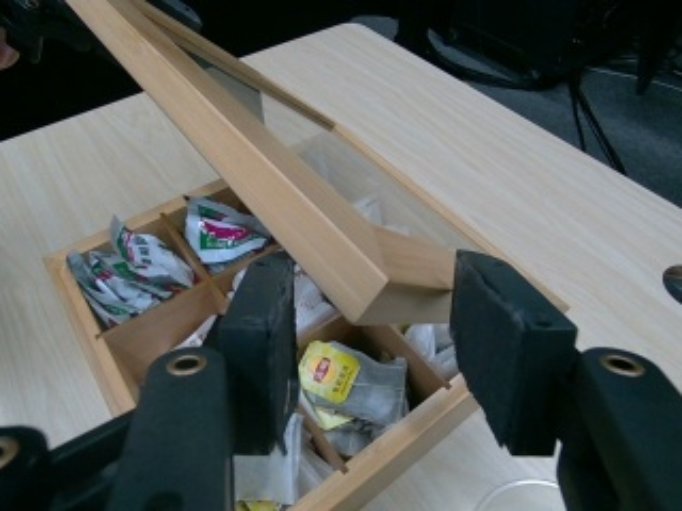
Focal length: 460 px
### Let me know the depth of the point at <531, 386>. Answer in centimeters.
7.3 centimeters

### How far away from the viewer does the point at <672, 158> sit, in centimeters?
148.8 centimeters

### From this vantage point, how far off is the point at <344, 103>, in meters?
0.543 meters

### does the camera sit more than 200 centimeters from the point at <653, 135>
No

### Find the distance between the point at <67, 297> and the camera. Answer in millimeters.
276 millimeters

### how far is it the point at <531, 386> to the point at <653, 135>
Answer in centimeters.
185.6 centimeters

